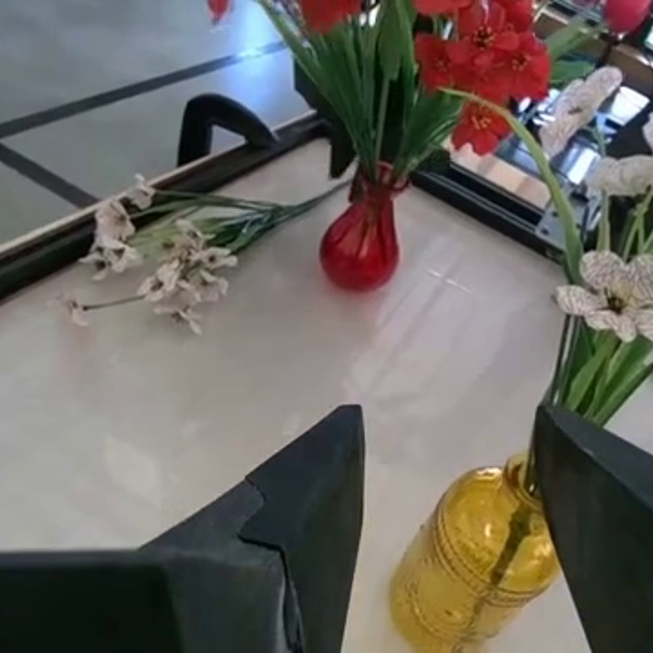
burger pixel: not found
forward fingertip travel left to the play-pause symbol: play-pause symbol not visible
fingers to the yellow vase forward along the gripper's axis: 12 cm
